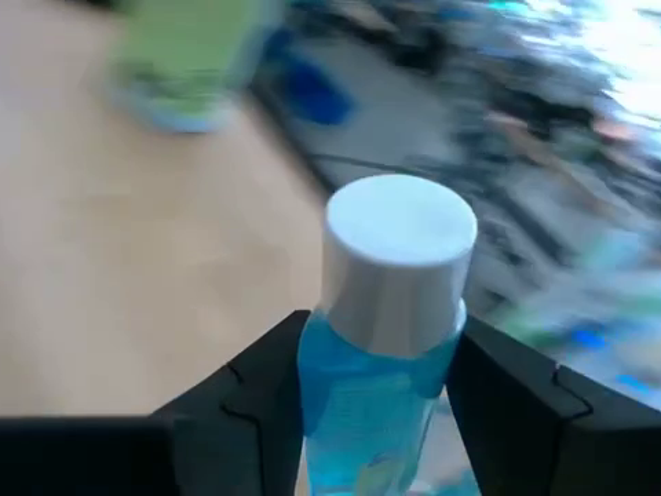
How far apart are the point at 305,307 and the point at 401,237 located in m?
0.271

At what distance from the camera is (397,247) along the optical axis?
0.066 metres

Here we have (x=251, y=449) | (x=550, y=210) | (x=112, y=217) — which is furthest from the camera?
(x=550, y=210)

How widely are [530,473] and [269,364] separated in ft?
0.143

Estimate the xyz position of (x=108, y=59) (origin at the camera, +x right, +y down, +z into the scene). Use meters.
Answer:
(-0.212, -0.179, 0.422)

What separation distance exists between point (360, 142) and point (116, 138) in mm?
2842

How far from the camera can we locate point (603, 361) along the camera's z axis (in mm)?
209

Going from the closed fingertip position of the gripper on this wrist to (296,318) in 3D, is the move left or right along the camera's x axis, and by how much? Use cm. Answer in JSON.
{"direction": "left", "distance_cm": 1.8}

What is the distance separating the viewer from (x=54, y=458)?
3.5 cm

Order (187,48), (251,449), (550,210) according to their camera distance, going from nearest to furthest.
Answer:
(251,449) < (187,48) < (550,210)

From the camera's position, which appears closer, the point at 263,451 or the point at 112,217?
the point at 263,451

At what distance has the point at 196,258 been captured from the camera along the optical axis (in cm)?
30.4

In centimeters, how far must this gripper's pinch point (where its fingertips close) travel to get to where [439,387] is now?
2.5

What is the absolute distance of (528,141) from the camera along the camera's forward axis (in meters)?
2.699

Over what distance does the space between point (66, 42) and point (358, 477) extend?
46.0 centimetres

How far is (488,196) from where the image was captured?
2759 millimetres

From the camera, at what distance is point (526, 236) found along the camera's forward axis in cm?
266.9

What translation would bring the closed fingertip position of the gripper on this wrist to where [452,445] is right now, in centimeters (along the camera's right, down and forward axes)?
(4.9, 7.8, 10.8)

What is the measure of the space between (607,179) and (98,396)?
115.07 inches

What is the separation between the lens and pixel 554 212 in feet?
8.544

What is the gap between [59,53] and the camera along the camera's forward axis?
0.384 metres

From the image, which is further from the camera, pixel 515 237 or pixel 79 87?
pixel 515 237

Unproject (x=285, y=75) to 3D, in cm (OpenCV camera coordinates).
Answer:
(-31.8, -122.7, 315.9)

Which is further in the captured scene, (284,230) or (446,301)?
(284,230)

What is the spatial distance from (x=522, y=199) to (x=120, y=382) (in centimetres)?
278.7

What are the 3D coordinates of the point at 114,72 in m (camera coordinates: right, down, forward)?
(-0.200, -0.163, 0.411)

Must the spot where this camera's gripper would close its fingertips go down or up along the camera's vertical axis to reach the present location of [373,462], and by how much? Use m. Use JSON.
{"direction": "down", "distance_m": 0.026}
